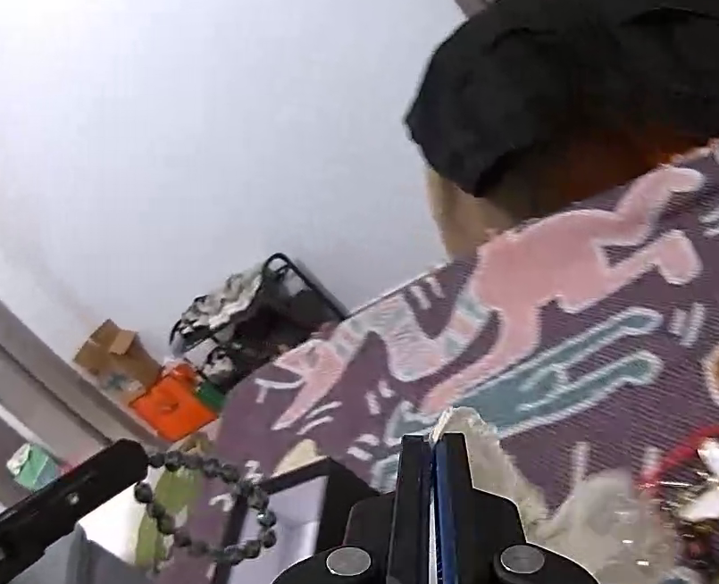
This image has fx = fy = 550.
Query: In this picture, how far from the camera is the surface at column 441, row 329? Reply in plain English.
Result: About 0.48 m from the camera.
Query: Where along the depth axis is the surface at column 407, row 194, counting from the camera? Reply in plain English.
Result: The surface at column 407, row 194 sits about 1.84 m away.
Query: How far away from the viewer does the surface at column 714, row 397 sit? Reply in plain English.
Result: That's 0.25 m.
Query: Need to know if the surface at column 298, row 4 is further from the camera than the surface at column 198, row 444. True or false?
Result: False
